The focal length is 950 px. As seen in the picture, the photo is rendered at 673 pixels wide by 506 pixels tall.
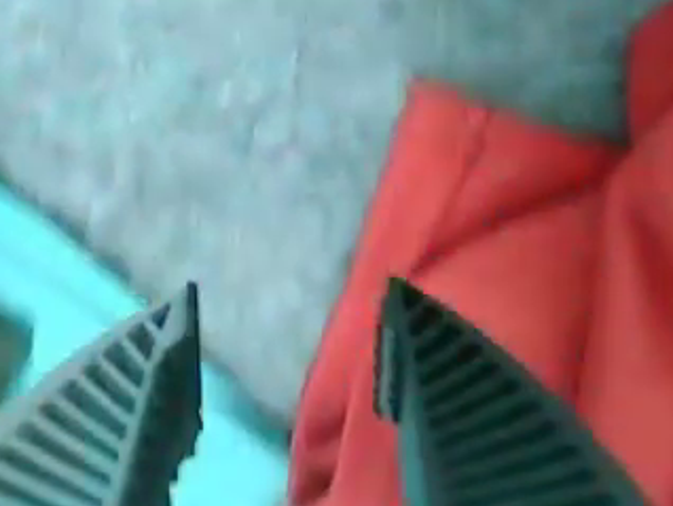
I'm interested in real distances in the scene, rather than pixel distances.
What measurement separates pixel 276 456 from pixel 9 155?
0.094 m

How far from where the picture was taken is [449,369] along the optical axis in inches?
4.50

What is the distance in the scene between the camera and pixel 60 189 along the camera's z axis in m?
0.217

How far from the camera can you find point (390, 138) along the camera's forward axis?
0.225 m

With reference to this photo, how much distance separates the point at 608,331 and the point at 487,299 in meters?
0.028

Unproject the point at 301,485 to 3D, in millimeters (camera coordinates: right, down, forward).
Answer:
(-9, 57, 240)

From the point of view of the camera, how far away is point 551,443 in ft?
0.329

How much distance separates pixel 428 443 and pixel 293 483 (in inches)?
5.68

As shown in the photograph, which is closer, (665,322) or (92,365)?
(92,365)

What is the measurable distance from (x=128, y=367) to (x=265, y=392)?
128 millimetres

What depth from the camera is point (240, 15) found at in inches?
8.36

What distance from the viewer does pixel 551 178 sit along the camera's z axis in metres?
0.225

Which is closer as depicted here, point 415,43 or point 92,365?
point 92,365

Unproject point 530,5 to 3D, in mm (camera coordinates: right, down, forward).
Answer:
(45, -58, 222)

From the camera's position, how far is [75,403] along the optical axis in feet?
0.343

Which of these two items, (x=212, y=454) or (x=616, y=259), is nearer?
(x=616, y=259)

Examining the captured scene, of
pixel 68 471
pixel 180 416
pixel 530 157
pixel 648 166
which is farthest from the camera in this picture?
pixel 530 157

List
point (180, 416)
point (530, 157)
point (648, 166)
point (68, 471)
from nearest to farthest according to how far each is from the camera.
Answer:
point (68, 471) → point (180, 416) → point (648, 166) → point (530, 157)

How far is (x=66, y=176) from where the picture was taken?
0.216m

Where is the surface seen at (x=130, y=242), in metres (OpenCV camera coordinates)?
(-0.048, -0.002, 0.223)

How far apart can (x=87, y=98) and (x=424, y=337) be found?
12.4 cm

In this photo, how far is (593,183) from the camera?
8.96 inches

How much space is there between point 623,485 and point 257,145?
143 millimetres
